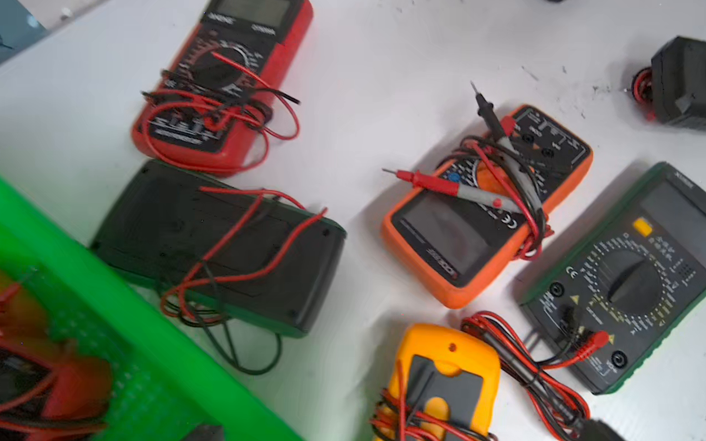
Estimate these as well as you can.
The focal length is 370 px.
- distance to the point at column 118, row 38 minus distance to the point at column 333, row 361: 13.6 centimetres
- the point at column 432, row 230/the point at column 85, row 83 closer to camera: the point at column 432, row 230
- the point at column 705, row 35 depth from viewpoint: 33.7 centimetres
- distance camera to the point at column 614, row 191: 29.0 centimetres
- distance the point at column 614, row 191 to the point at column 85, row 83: 48.6 centimetres
